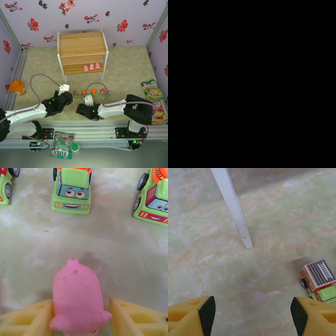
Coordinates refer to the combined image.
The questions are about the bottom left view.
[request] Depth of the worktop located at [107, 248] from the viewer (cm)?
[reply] 10.8 centimeters
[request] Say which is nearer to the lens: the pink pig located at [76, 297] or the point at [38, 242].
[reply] the pink pig located at [76, 297]
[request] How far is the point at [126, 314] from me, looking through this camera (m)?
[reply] 0.068 meters
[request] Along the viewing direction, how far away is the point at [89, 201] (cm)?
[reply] 10.0 centimeters
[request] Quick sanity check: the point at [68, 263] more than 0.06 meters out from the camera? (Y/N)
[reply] Y
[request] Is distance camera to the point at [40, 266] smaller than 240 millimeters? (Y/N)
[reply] Y
